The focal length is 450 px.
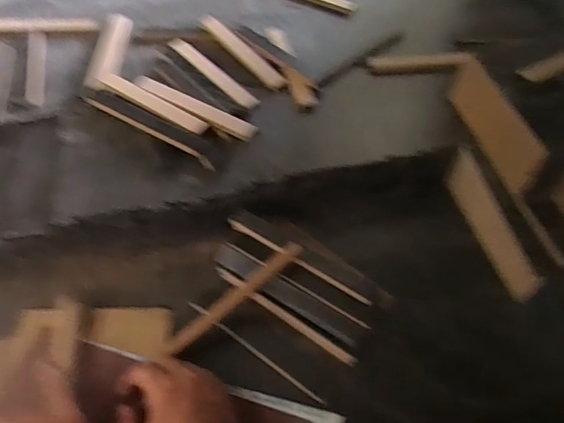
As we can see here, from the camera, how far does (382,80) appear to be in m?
0.644

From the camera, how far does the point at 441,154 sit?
1.798 feet

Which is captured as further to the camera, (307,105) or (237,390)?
(307,105)

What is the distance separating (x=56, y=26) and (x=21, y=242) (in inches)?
14.07

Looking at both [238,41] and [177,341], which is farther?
[238,41]

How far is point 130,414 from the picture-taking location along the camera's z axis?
1.383 feet

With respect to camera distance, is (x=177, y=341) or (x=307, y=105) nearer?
(x=177, y=341)

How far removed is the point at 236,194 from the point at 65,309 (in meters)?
0.225

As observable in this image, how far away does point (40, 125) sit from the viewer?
1.906 feet

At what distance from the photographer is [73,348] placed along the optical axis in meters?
0.461

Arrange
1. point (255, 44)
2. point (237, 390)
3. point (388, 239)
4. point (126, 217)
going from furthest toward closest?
point (255, 44) > point (388, 239) > point (126, 217) > point (237, 390)

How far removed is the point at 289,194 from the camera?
1.746 feet

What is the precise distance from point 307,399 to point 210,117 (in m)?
0.344

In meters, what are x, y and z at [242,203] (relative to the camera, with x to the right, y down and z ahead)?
(-0.045, -0.009, 0.521)

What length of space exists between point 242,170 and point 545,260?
32.4cm

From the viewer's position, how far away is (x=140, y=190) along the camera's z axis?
51.3 centimetres

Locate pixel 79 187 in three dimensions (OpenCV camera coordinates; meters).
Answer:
(-0.235, -0.027, 0.527)

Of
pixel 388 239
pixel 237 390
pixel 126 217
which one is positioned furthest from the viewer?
pixel 388 239

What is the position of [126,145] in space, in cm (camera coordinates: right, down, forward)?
(-19.0, -8.0, 55.3)

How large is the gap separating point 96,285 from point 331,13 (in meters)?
0.525

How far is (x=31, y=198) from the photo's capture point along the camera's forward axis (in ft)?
1.730

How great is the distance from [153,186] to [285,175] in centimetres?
15.0

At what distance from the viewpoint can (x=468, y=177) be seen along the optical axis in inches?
20.66
